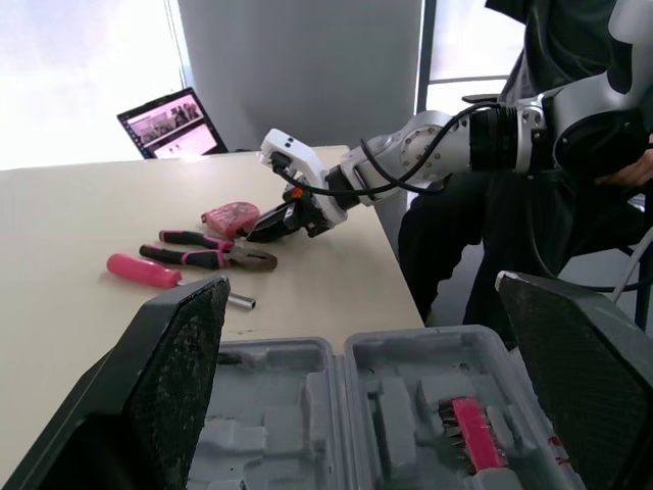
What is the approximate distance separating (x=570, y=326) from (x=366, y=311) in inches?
10.83

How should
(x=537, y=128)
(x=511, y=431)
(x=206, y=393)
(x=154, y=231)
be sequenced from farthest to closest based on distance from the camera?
(x=154, y=231) → (x=537, y=128) → (x=511, y=431) → (x=206, y=393)

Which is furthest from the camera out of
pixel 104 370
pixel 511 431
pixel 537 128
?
pixel 537 128

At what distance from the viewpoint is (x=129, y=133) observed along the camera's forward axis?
2.846 ft

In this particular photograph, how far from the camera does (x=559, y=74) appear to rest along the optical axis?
74.5 centimetres

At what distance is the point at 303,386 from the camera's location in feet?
0.887

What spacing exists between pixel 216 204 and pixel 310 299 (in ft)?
0.731

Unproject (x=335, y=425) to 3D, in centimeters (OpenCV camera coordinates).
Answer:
(0.5, 10.7, 23.8)

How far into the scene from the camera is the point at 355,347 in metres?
0.291

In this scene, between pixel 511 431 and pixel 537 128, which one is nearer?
pixel 511 431

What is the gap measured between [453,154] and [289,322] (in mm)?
207

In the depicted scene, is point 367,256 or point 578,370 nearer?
point 578,370

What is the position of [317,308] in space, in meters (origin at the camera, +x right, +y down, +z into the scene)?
(-0.007, 0.056, 0.350)

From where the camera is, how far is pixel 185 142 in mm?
991

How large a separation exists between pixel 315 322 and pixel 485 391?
0.138 m

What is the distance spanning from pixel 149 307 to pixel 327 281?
30.9 centimetres

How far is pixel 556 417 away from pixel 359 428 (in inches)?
6.92

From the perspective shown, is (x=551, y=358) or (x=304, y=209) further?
(x=304, y=209)

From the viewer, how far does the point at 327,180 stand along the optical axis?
419mm

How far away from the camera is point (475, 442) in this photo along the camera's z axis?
23.4 centimetres

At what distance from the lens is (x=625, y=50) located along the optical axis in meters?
0.274

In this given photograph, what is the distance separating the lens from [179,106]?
3.305ft

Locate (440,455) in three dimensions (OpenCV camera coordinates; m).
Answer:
(0.067, 0.125, 0.236)
